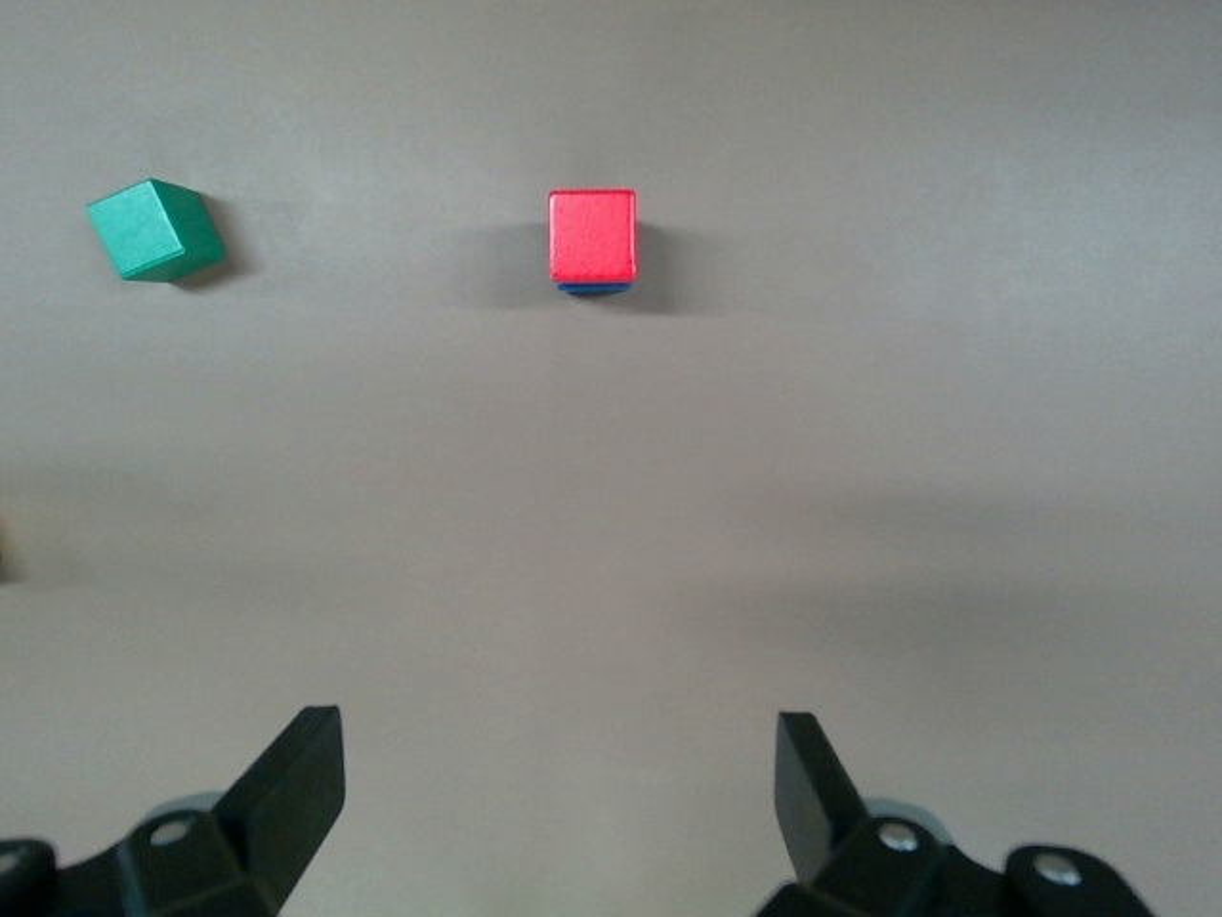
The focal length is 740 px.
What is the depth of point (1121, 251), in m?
0.50
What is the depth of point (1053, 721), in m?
0.57
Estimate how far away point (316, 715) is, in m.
0.14
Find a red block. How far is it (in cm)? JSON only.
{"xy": [590, 234], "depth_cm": 42.0}
